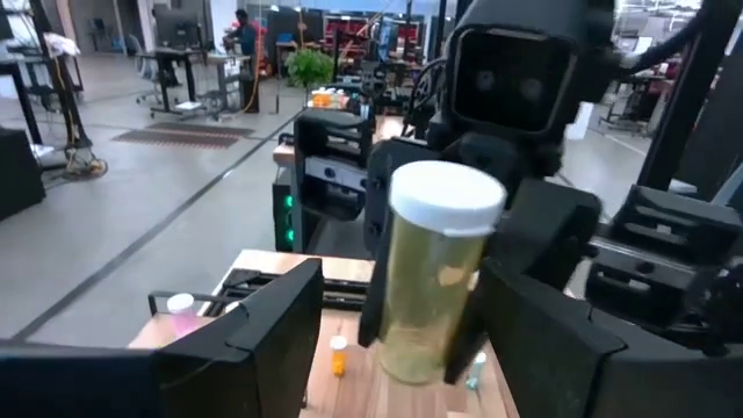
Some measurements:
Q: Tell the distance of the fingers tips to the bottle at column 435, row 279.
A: Estimated at 0.015m.
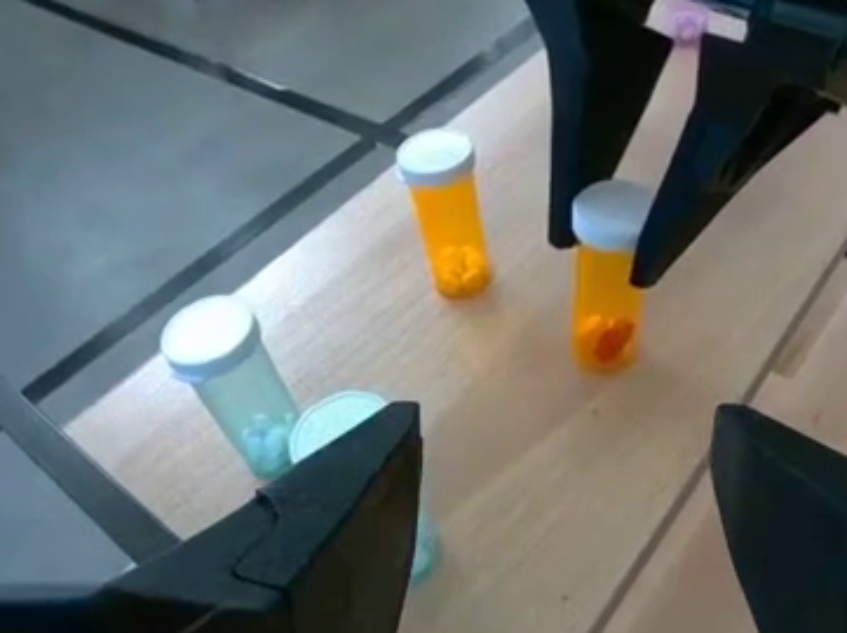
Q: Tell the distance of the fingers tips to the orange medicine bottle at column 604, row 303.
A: Estimated at 0.140m.
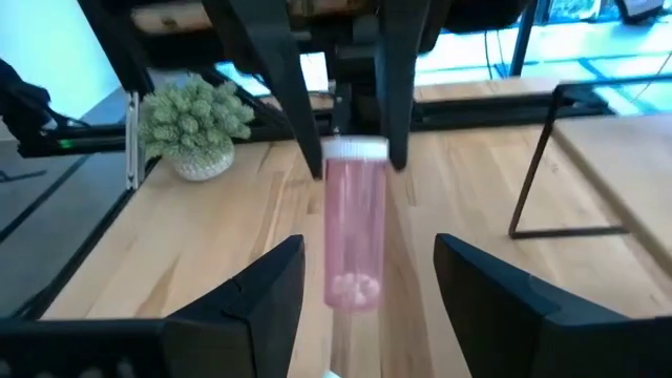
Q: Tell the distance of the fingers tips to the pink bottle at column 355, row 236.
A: Estimated at 0.022m.
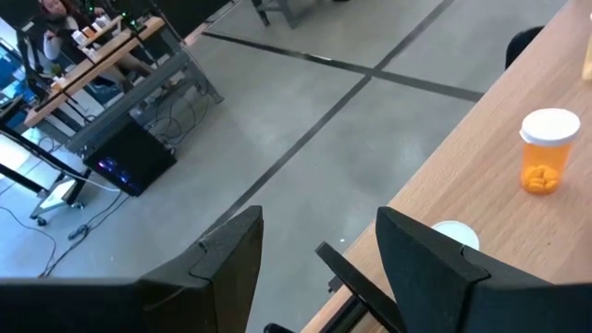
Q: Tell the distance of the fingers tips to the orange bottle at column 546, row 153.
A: Estimated at 0.162m.
